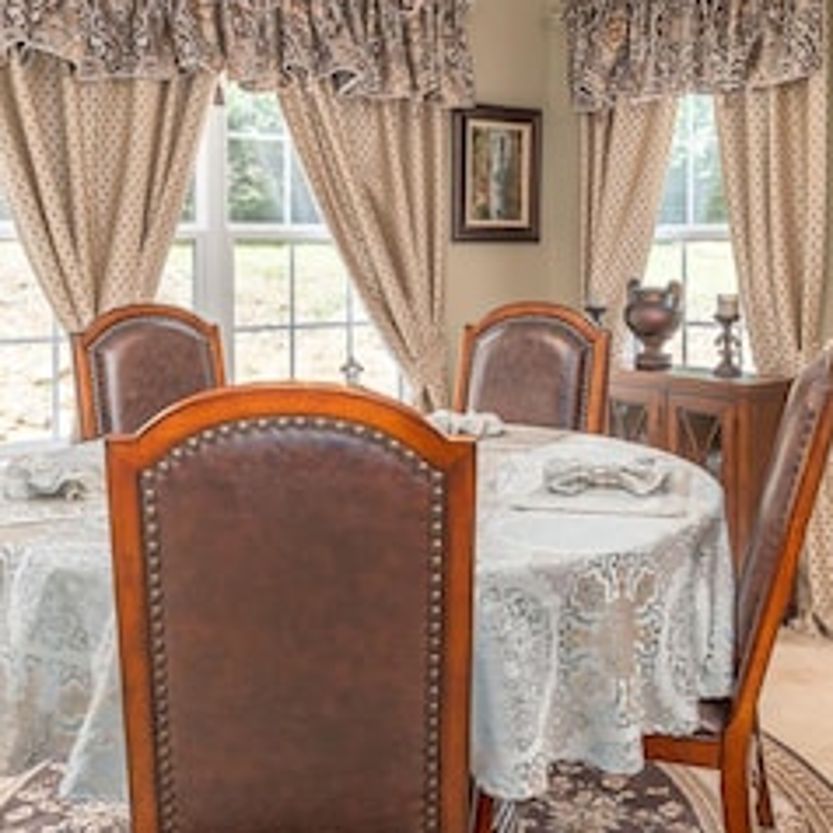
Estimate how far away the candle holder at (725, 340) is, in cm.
396.8
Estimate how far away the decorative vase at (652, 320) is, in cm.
404.7
